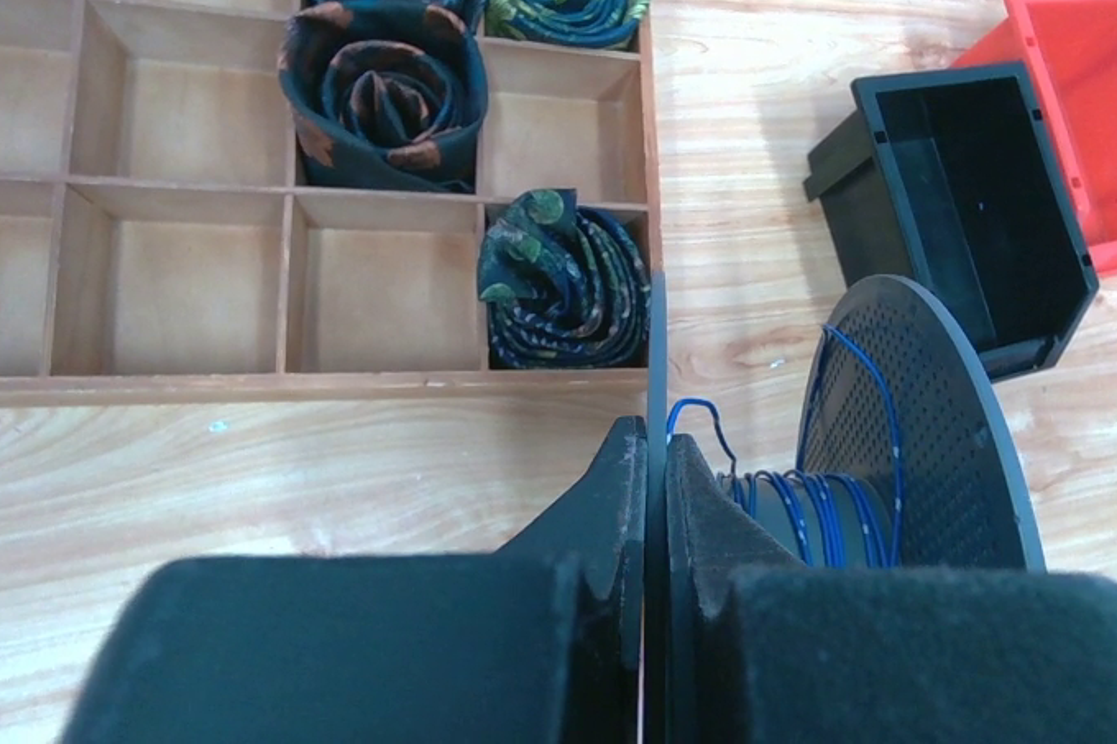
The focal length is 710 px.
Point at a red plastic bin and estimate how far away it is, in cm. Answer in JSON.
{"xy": [1086, 36], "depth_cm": 47.5}
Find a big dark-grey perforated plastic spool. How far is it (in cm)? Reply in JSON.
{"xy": [965, 505], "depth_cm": 13.6}
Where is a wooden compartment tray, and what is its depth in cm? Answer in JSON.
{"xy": [171, 276], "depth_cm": 33.3}
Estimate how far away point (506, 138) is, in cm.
39.2
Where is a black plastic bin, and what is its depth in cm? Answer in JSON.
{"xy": [937, 181], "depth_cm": 47.4}
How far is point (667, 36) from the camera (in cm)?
43.7
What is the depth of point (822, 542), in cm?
17.3
